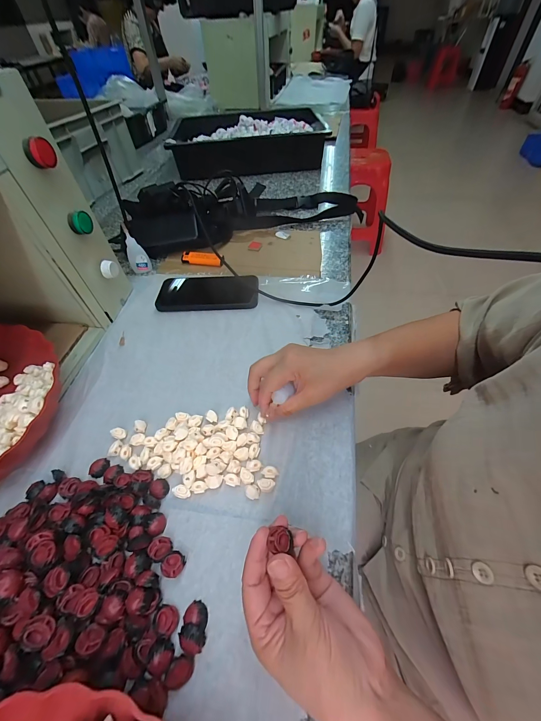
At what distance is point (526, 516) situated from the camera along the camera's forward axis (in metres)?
0.17

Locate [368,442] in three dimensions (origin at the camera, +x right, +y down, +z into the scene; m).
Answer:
(0.151, 0.127, 0.432)

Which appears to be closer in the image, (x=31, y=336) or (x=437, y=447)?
(x=437, y=447)

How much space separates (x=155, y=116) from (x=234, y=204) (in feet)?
2.94

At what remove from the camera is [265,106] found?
1.55m

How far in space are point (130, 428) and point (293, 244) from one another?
45.6 centimetres

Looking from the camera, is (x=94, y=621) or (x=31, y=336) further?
(x=31, y=336)

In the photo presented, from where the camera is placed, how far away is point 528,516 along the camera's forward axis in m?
0.17

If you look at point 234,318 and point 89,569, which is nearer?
point 89,569

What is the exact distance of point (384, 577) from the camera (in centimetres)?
32.7

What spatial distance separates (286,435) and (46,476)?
0.26 m

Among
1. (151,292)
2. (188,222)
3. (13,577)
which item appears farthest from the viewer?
(188,222)

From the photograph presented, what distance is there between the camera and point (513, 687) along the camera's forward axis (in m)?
0.16

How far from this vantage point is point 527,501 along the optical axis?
6.90 inches

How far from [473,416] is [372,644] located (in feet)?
0.61

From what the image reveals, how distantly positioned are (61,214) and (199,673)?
485 millimetres

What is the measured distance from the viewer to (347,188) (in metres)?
0.76

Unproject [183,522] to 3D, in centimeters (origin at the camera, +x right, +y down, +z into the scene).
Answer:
(-8.3, 15.5, 26.8)

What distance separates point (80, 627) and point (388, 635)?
0.31m

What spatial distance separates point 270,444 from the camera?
12.50 inches

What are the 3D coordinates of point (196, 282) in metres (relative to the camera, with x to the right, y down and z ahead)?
(-0.126, -0.133, 0.479)

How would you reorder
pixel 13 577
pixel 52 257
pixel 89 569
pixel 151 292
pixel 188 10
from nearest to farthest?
1. pixel 13 577
2. pixel 89 569
3. pixel 52 257
4. pixel 151 292
5. pixel 188 10

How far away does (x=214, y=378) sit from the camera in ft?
1.23
